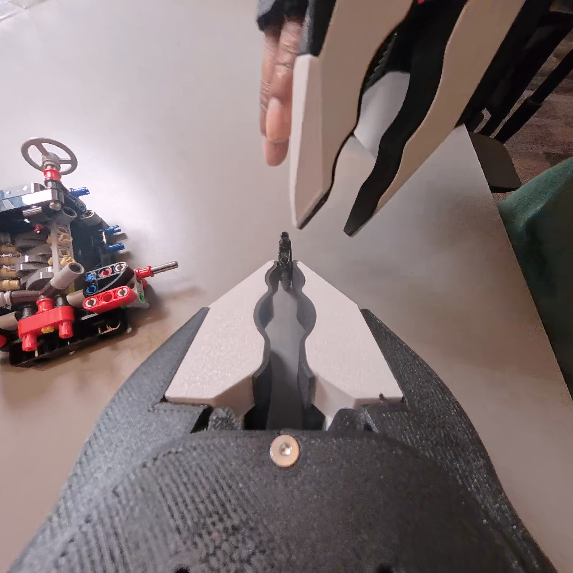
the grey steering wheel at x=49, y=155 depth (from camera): 14cm
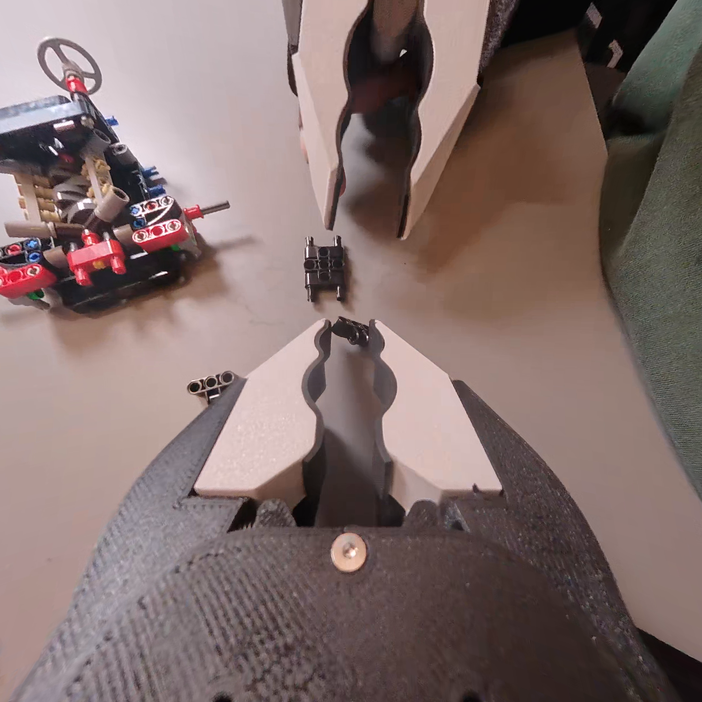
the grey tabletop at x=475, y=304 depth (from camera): 17cm
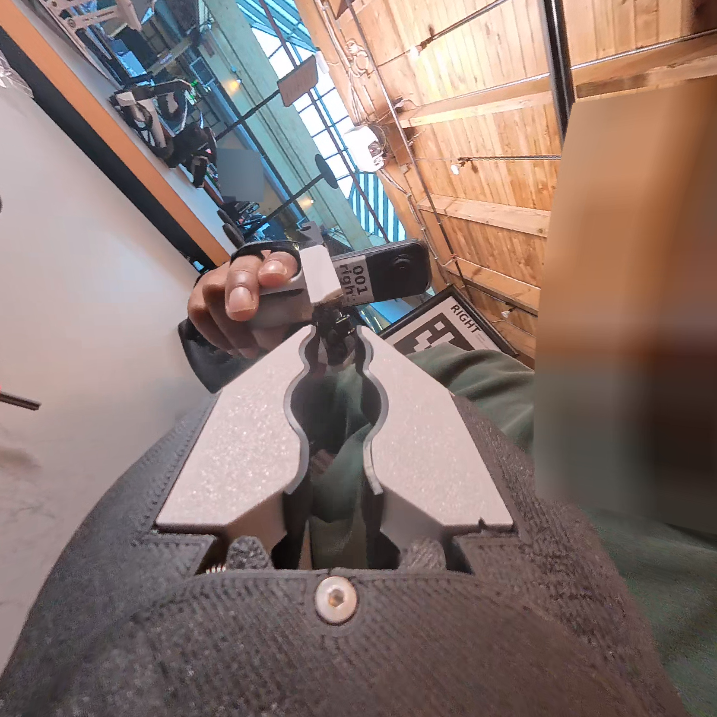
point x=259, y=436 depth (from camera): 8cm
